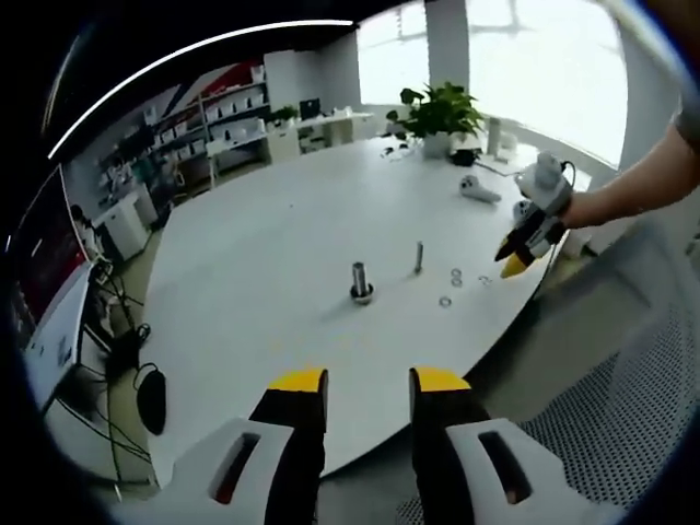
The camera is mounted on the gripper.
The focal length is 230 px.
Estimate depth: the potted plant at pixel column 441, row 109. Its depth is about 75.6 cm.
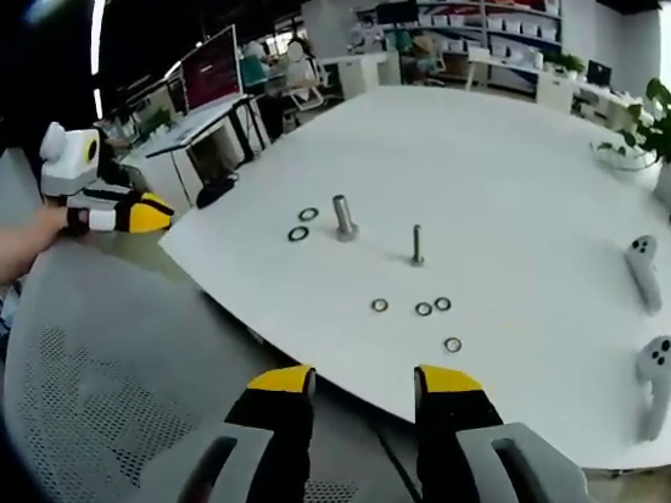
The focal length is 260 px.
Estimate depth: the white table at pixel column 518, row 182. Its depth is about 37.9 cm.
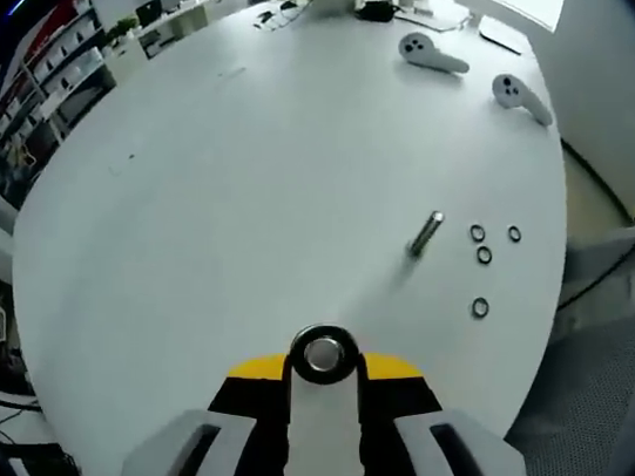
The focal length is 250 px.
Estimate depth: the bench at pixel column 223, row 217. Its depth is about 23.5 cm.
